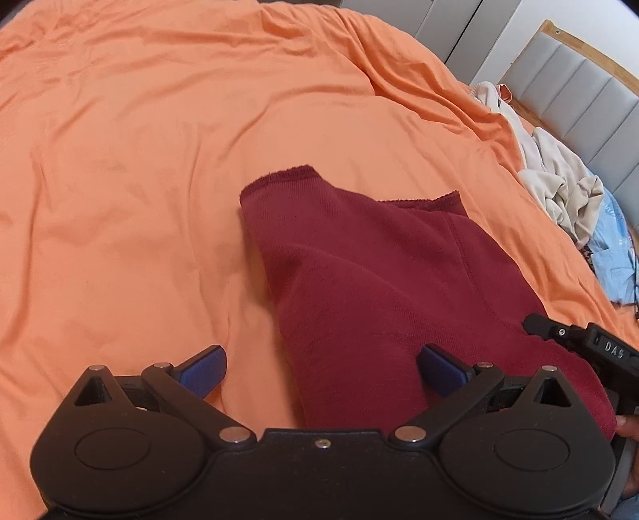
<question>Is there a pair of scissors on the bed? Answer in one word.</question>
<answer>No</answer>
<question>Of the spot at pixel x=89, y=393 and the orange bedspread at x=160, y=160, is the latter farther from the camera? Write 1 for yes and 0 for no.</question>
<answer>1</answer>
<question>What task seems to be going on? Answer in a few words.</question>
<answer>Folding or handling a garment</answer>
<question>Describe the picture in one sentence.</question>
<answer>A black gripper with blue-padded fingers is held over a dark red piece of fabric lying on an orange bedspread, with more cloth near a grey padded headboard.</answer>
